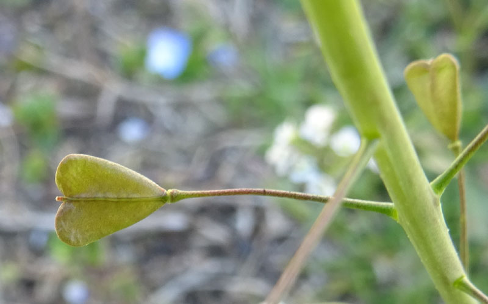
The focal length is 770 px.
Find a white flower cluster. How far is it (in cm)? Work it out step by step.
Pixel: (316, 137)
Endpoints: (277, 174), (351, 125)
Apparent size = √((351 − 277)² + (174 − 125)²) = 89 px
True size ≈ 1.1 cm
Distance from the camera = focal length × true size / apparent size = 770 × 1.1 / 89 = 9.5 cm
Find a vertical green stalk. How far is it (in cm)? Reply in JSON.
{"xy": [462, 211], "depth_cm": 5.1}
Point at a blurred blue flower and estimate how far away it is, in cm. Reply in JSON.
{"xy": [168, 52], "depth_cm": 13.0}
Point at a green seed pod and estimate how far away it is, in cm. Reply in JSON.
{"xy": [100, 198], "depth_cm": 4.7}
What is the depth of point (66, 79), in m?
0.141
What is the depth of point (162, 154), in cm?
13.0
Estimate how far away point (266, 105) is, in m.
0.115
